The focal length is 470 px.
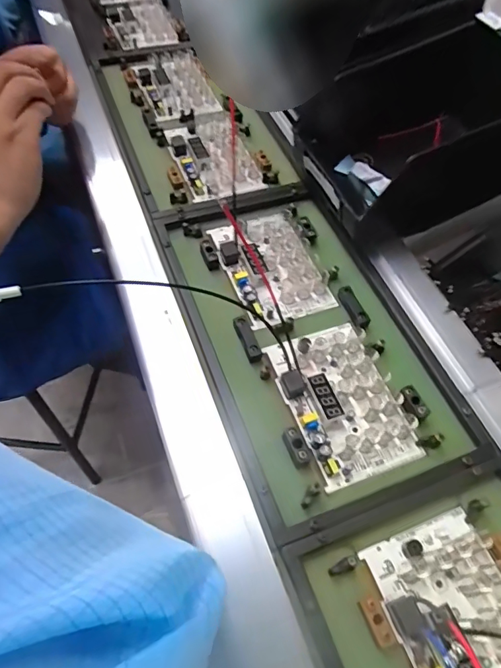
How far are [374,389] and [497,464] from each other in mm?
110

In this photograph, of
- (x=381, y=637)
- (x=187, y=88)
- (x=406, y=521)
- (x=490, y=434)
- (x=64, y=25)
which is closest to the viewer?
(x=381, y=637)

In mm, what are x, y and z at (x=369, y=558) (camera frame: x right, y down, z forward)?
(85, 161, 335)

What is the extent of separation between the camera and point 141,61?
661mm

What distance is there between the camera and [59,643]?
12.5 centimetres

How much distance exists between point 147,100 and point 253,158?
0.590 ft

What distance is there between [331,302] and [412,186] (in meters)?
0.13

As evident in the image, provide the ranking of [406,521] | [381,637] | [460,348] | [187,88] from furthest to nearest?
1. [187,88]
2. [460,348]
3. [406,521]
4. [381,637]

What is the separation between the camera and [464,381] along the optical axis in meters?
0.42

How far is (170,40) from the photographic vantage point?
0.70 meters

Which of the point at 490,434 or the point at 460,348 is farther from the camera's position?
the point at 460,348

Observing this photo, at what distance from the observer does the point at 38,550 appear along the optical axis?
0.490 ft

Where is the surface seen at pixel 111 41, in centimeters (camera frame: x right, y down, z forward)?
(-20.2, -42.4, 67.6)

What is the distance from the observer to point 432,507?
0.35 m

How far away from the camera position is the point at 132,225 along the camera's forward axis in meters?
0.97

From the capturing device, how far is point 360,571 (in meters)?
0.33

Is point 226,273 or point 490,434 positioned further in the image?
point 226,273

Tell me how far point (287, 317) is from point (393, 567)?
0.738 ft

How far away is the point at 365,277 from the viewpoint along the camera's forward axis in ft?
1.53

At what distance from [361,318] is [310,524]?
7.51 inches

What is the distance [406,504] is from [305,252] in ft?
0.84

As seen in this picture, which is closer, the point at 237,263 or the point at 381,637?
the point at 381,637

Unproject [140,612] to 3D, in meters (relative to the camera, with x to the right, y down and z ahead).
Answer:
(-0.032, 0.082, 0.136)
